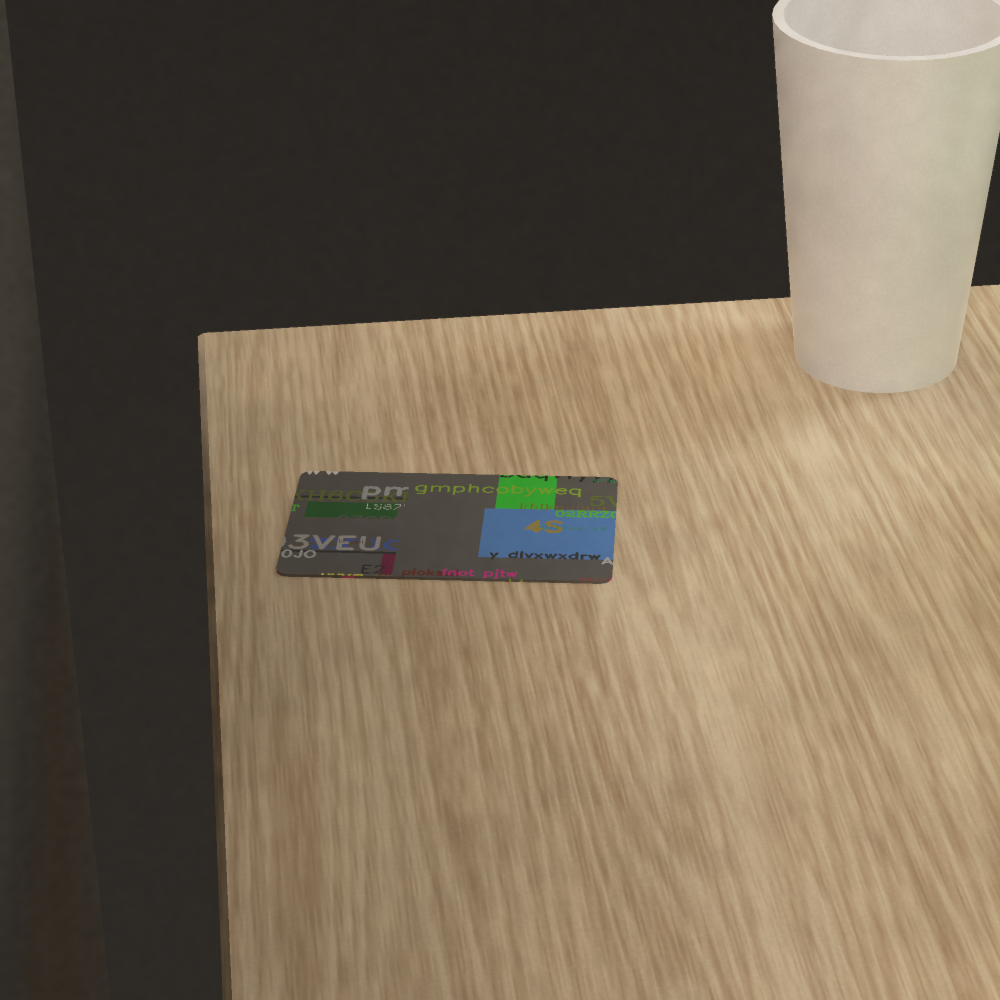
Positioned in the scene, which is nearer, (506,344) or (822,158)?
(822,158)

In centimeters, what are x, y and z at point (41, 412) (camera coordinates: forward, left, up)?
(82.8, 13.5, 2.6)

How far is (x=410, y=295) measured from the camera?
2570 millimetres

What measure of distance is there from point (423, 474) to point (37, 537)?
0.11 m

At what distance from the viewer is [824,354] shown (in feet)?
2.62

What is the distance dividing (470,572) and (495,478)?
1.94 inches

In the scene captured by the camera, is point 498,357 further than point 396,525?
Yes

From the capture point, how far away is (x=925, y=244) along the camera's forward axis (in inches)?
30.34

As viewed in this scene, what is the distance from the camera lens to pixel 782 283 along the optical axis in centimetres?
258.2

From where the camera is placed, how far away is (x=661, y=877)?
0.60 meters

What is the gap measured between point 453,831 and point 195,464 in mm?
1698

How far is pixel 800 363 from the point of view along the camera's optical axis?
81.1cm

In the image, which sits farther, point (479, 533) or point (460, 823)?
point (479, 533)

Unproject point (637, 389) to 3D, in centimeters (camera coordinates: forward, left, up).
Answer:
(80.2, -3.9, 3.2)

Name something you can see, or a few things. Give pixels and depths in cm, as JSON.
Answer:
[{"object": "cup", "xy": [884, 180], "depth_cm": 75.8}]

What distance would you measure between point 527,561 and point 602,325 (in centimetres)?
14.0

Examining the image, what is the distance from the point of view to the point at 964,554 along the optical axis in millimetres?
719

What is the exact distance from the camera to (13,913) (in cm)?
63.5
